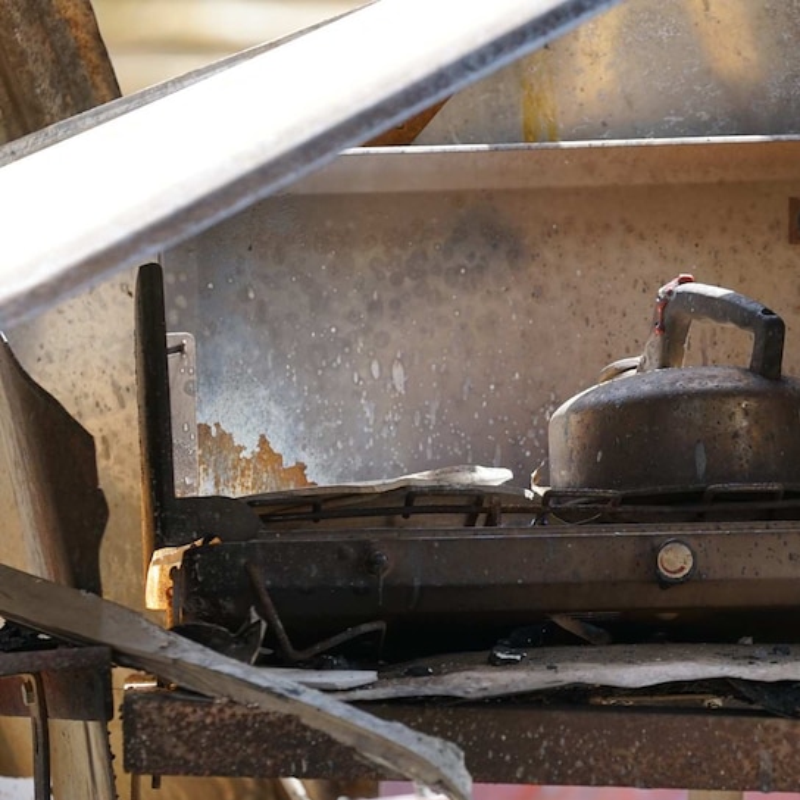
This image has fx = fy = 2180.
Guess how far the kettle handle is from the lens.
~124.7 cm.

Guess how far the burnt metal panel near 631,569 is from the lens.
~107.3 cm.

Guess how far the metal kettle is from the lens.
~117.0 cm.

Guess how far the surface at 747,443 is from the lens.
~116.7 cm.

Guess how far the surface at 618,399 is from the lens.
~119.9 cm.

